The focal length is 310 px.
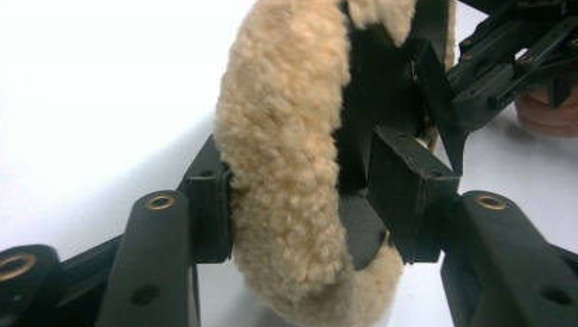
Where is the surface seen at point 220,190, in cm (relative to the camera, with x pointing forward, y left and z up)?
(8.0, 1.8, -0.7)

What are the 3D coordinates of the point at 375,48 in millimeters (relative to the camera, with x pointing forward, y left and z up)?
(117, -33, 44)

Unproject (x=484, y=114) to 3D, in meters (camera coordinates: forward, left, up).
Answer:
(0.174, -0.112, 0.028)

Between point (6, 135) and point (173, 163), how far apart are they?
0.077 m

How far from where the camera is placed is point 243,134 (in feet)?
0.269

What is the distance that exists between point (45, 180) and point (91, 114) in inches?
1.75

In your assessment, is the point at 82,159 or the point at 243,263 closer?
the point at 243,263

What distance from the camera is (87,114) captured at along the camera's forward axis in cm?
16.4

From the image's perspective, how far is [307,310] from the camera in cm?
9.0

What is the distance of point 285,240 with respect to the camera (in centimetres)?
8.1

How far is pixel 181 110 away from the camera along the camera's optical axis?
0.184 meters

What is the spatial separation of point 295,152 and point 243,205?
0.82 inches

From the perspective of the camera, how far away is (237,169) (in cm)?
8.3

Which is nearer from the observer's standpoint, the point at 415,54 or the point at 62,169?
the point at 62,169

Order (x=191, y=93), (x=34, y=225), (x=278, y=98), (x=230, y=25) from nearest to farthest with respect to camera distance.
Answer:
(x=278, y=98), (x=34, y=225), (x=191, y=93), (x=230, y=25)

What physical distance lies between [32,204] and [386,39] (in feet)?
0.541

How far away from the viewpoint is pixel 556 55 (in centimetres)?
17.6

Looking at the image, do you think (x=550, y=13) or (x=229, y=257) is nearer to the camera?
(x=229, y=257)

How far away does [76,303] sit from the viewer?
0.061 metres

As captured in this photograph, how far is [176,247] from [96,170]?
0.111 meters

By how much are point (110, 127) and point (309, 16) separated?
0.132m

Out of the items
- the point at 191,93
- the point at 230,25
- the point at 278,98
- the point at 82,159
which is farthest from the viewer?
the point at 230,25

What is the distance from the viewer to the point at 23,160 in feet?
0.457
